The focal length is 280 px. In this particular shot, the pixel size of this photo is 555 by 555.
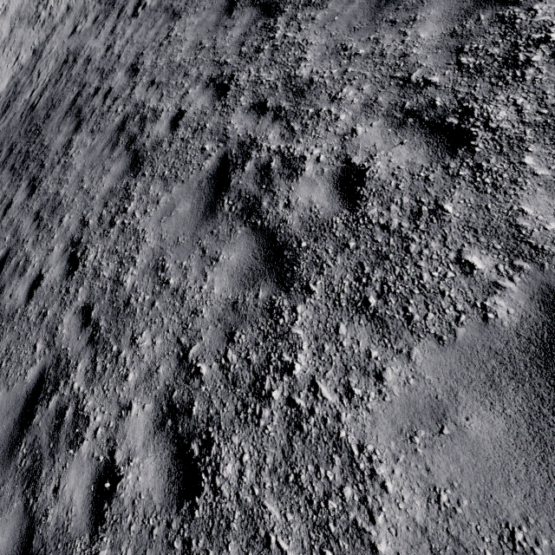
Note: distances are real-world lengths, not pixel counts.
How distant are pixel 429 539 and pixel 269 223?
2.97m

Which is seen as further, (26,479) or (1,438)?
(1,438)

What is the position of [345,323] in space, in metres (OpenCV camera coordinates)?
(0.61, 0.41, 2.48)

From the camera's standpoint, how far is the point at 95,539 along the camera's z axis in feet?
8.66

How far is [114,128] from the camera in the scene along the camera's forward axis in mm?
6504

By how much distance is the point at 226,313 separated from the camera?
120 inches

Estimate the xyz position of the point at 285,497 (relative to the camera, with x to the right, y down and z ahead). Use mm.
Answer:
(63, 1690, 2133)

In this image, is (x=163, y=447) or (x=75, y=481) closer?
(x=163, y=447)

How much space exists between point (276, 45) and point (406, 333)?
5405 millimetres

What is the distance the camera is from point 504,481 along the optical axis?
169 centimetres

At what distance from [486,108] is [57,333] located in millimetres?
6165

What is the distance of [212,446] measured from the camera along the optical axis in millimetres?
2533

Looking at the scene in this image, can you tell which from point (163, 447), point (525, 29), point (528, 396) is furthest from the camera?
point (525, 29)

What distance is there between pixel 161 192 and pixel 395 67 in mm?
3778

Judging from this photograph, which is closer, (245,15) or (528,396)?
(528,396)

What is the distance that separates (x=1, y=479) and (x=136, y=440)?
225 cm

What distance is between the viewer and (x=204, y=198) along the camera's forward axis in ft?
13.3

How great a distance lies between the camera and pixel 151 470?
2.69 metres

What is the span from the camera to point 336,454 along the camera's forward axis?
2.11 meters

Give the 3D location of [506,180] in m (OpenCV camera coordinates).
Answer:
(1.97, -0.83, 2.39)

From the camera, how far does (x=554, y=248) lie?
2055 mm

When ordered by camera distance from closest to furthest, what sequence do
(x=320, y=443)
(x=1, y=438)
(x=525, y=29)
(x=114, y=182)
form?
(x=320, y=443), (x=525, y=29), (x=1, y=438), (x=114, y=182)

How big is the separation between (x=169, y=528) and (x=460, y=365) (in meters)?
2.76
